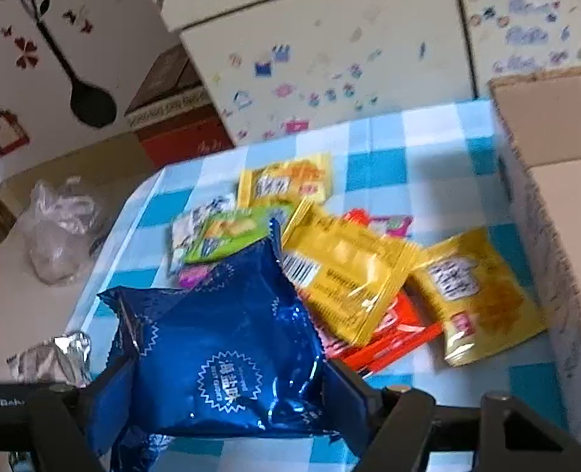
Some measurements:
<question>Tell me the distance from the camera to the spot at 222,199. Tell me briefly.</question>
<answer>I'd estimate 40.6 cm.</answer>
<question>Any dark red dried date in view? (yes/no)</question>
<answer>no</answer>
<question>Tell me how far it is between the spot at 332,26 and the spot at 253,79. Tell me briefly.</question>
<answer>Best guess: 9.8 cm.</answer>
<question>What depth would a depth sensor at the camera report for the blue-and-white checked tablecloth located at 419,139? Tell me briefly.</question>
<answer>I'd say 40.8 cm.</answer>
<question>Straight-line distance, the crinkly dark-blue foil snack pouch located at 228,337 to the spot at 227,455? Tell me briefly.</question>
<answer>Roughly 15.5 cm in a straight line.</answer>
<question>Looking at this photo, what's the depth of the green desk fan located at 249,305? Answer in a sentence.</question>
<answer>I don't see any green desk fan in this image.</answer>
